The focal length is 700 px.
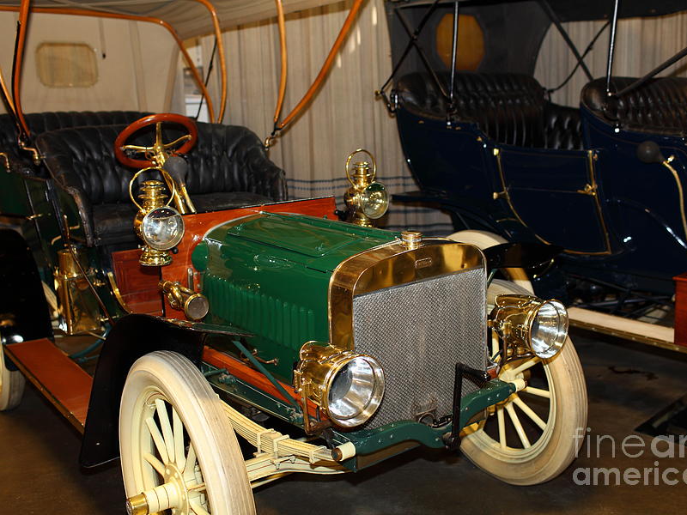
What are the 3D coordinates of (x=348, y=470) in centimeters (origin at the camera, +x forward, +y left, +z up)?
(200, -1, -61)

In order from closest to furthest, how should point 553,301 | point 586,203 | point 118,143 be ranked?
point 553,301, point 118,143, point 586,203

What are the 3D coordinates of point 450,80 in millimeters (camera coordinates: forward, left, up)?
(4206, -644, 1068)

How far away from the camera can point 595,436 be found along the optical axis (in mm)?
2954

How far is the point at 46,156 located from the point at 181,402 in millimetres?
2014

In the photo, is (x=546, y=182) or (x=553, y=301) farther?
(x=546, y=182)

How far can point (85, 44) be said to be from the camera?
4322mm

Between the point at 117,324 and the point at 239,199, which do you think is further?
the point at 239,199

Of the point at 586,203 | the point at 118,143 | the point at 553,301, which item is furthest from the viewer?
the point at 586,203

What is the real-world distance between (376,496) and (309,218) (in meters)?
1.06

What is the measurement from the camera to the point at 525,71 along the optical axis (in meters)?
5.27

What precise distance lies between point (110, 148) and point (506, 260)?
2.36 m

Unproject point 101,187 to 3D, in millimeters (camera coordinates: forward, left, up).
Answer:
(3734, 1292, 374)

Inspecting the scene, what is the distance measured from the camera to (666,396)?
3.30 meters

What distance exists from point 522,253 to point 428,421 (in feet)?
2.48

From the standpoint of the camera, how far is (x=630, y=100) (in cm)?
424

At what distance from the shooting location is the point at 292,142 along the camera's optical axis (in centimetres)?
518

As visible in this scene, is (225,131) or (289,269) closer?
(289,269)

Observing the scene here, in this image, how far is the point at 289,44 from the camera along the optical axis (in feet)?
16.5

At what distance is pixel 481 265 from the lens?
7.15 feet

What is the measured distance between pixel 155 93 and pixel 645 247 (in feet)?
10.6

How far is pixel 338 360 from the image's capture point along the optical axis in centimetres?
174

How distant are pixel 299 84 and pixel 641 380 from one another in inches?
120
